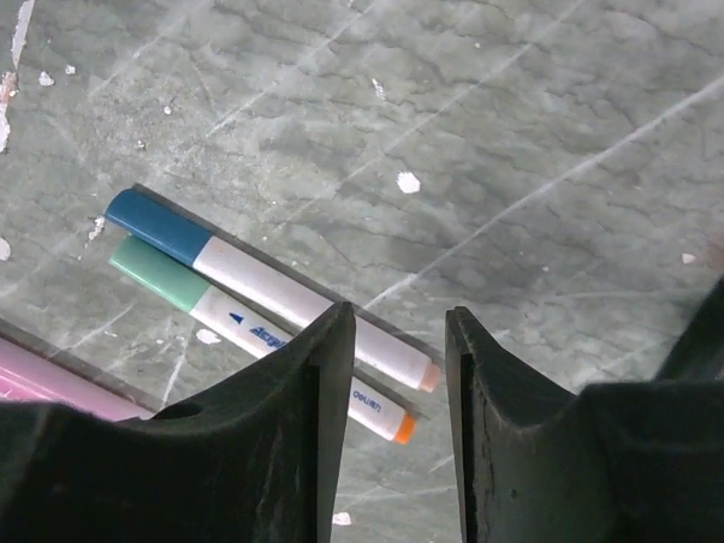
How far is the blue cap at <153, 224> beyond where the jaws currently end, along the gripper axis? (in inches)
Roughly 1.2 inches ahead of the tips.
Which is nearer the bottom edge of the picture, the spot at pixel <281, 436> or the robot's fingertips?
The spot at pixel <281, 436> is nearer the bottom of the picture than the robot's fingertips.
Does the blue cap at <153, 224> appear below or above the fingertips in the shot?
In the shot, the blue cap at <153, 224> is above the fingertips.
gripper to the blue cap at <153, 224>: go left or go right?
left
